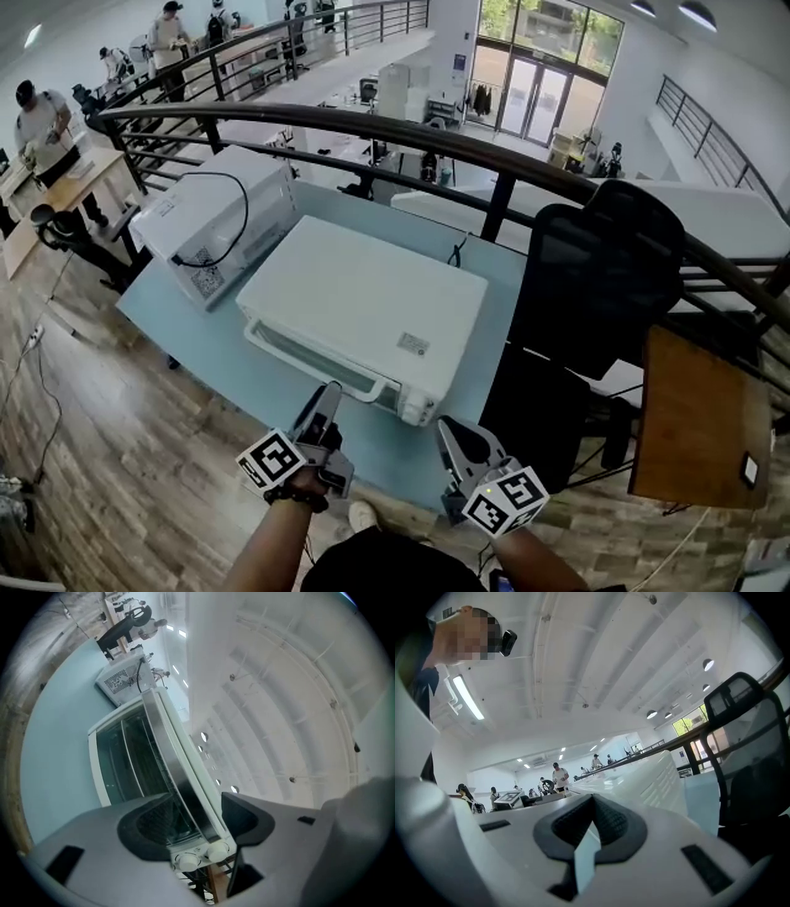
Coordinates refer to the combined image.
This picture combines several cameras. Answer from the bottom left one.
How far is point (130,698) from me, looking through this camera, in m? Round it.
0.34 m
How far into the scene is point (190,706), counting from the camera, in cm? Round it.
400 cm
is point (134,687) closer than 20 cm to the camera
no
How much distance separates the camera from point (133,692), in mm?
334 mm
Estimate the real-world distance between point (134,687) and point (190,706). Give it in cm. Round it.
403 cm
